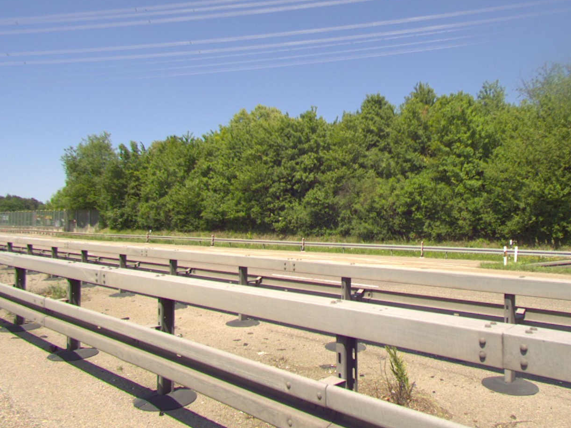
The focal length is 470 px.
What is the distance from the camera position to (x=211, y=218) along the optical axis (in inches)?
1962

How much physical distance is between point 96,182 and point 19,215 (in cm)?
3393

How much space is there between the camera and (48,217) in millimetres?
73283

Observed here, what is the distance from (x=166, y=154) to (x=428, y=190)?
37.5m

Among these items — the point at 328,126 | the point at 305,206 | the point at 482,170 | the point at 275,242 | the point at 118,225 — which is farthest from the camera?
the point at 118,225

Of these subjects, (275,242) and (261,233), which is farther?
(261,233)

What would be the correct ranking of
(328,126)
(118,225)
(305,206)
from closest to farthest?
1. (305,206)
2. (328,126)
3. (118,225)

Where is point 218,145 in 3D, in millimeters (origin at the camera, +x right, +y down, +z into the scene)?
(-7549, -7582, 54003)

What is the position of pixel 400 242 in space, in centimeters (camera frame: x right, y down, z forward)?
(923, 222, 3672)

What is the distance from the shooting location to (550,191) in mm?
28750

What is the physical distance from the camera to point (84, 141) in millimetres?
71606

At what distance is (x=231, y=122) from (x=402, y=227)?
125 ft

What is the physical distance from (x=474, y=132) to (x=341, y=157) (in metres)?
11.7

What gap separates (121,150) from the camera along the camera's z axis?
201 feet

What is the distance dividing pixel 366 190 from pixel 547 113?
15.0 meters

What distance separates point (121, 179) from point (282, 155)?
2591cm

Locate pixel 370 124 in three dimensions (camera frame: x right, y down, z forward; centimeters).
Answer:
(822, -845, 4447)

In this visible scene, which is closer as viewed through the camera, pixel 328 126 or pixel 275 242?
pixel 275 242

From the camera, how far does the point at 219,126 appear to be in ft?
214

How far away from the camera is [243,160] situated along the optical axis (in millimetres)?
48223

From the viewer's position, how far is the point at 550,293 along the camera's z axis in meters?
11.3

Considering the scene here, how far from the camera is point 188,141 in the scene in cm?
5873
